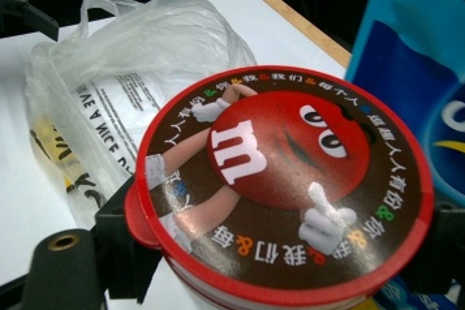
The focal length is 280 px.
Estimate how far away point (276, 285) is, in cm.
5.5
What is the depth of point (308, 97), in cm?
8.4
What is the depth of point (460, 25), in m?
0.11
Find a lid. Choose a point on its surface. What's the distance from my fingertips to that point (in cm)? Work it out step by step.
Where the fingertips would meet: at (265, 173), depth ≈ 11.2 cm
Lid: at (287, 203), depth ≈ 6.5 cm
Ahead = object depth − fingertip depth = 6.5 − 11.2 = -4.7 cm
Right of the fingertips ≈ 0.1 cm
Down from the fingertips ≈ 0.4 cm
Straight-line distance = √(ahead² + right² + down²) = √((-4.7)² + 0.1² + 0.4²) = 4.7 cm
